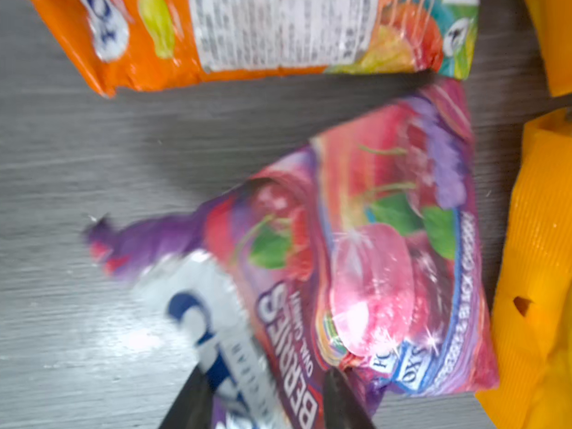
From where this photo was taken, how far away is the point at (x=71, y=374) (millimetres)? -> 150
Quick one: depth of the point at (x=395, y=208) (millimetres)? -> 107
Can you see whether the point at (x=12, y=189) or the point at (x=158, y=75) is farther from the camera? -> point at (x=12, y=189)
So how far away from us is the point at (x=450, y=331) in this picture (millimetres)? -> 114
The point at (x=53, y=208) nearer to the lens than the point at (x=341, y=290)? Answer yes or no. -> No
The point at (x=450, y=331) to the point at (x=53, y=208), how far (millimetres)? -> 165
